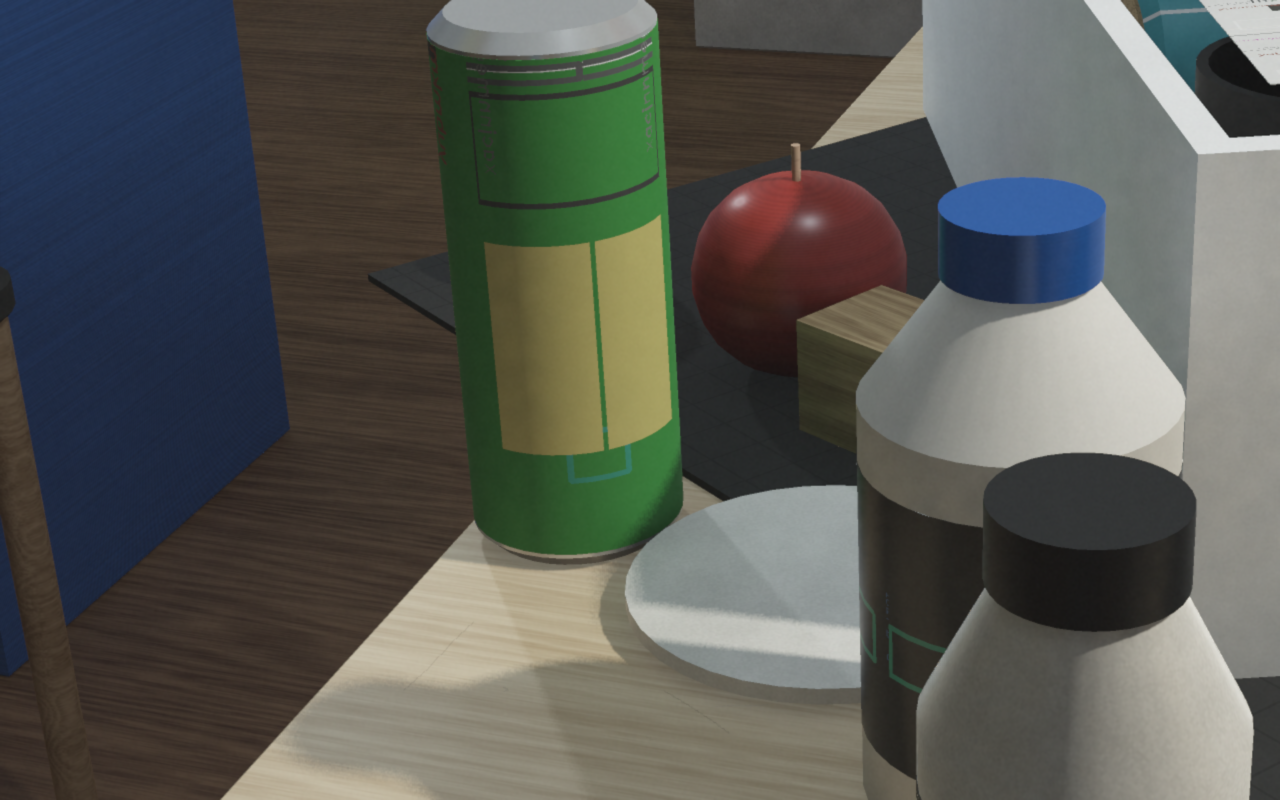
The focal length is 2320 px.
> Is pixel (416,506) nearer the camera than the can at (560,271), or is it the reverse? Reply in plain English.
The can at (560,271) is nearer the lens.
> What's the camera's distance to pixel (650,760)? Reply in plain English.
It's about 48.8cm away.
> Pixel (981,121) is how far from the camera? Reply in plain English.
72.1cm or so.
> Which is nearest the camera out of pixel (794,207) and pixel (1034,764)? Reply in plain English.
Going with pixel (1034,764).
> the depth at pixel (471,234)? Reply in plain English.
Pixel (471,234) sits about 53.4cm away.
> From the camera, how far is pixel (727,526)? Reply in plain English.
It's about 56.6cm away.
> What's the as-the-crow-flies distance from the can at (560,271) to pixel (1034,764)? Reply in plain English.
Roughly 23.0cm in a straight line.
